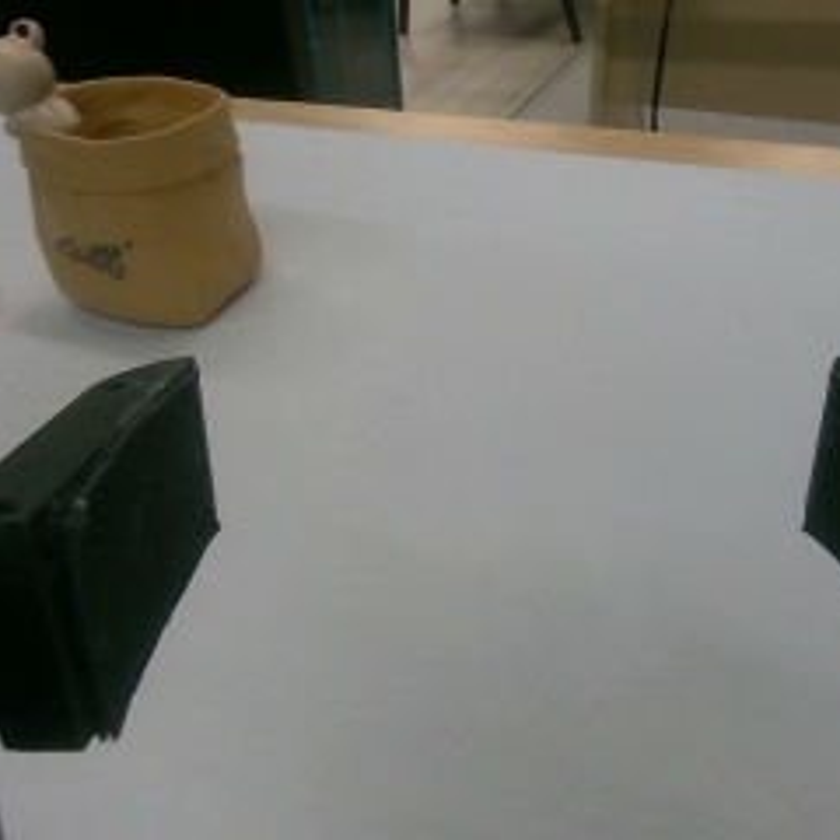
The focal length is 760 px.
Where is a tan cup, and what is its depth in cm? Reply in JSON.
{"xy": [145, 229], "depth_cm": 27.4}
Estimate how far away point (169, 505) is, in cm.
8.9
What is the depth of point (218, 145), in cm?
27.7
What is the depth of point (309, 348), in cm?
28.9
